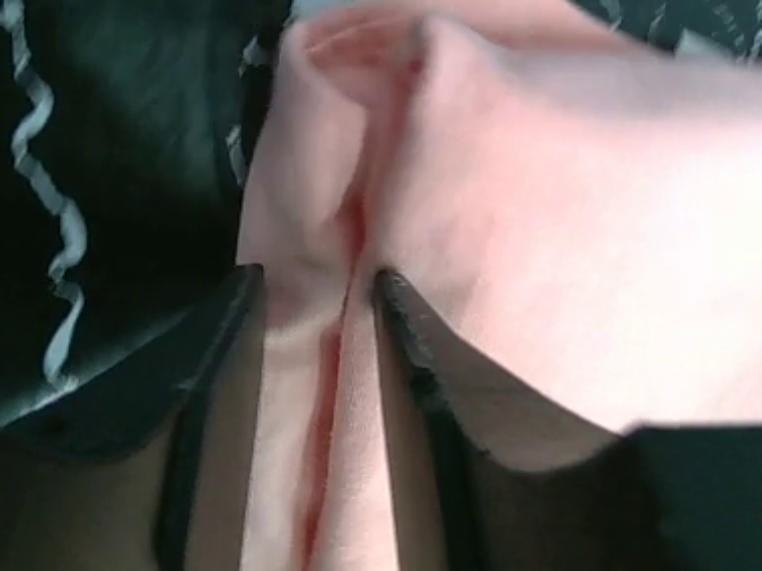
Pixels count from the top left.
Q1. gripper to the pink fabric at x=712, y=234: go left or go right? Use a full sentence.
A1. For alignment with the pink fabric, the direction of travel is right.

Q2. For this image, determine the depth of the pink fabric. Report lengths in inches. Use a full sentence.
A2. By my estimate, the pink fabric is 8.1 in from the camera.

